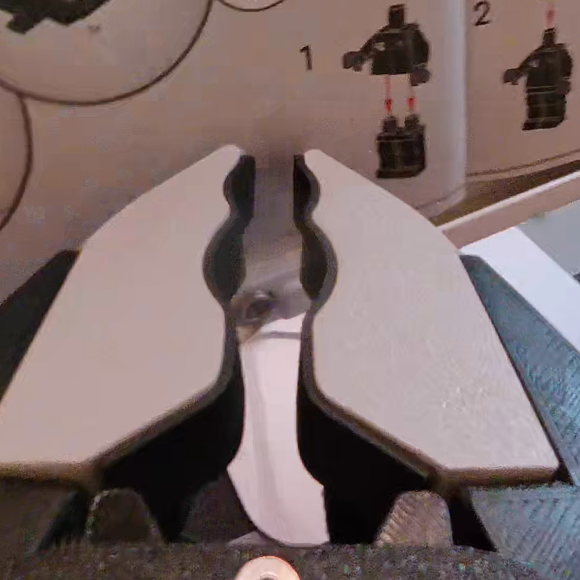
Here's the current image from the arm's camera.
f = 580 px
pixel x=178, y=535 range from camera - 27.7 cm.
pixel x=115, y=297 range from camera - 8.5 cm.
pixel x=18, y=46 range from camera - 10.6 cm.
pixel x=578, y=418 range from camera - 7.3 cm.
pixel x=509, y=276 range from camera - 35.2 cm.
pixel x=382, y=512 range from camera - 7.6 cm.
